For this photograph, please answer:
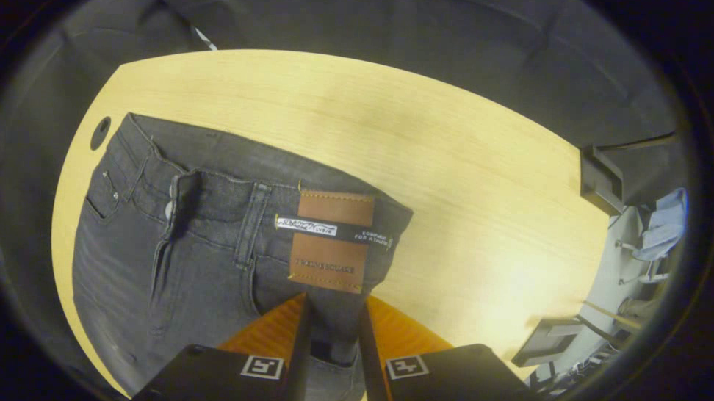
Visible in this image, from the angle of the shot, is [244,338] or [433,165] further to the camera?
[433,165]

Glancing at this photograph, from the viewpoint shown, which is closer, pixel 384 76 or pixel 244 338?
pixel 244 338

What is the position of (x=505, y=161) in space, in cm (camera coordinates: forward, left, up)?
(16.4, -12.3, 3.6)

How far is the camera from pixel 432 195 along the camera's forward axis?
0.16m

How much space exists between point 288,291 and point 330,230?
54mm

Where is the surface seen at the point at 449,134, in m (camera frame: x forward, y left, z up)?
(0.167, -0.073, 0.057)

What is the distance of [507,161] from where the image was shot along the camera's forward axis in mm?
164

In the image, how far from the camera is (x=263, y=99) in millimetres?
172

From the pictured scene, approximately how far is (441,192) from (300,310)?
12.6cm

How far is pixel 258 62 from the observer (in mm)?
180

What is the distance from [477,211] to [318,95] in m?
0.16

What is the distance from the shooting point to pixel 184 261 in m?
0.14

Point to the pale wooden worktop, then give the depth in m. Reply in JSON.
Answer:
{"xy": [452, 174], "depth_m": 0.161}

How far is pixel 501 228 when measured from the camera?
15.3 centimetres

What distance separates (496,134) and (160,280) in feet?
1.04

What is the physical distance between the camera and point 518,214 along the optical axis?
0.15 m

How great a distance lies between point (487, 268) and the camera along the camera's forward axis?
0.15 meters
